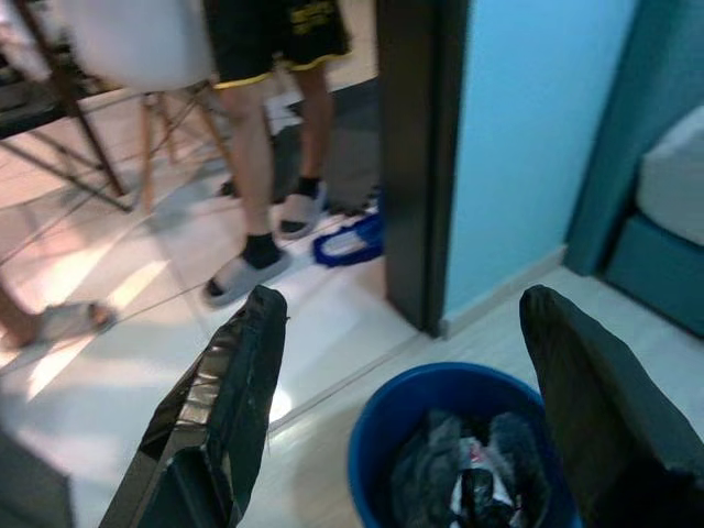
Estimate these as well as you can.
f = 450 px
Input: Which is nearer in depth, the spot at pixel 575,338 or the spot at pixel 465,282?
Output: the spot at pixel 575,338
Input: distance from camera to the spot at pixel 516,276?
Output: about 110.7 cm
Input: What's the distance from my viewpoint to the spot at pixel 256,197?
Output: about 116.0 cm
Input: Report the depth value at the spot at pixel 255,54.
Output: about 100.5 cm
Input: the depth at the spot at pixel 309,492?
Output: about 81.8 cm
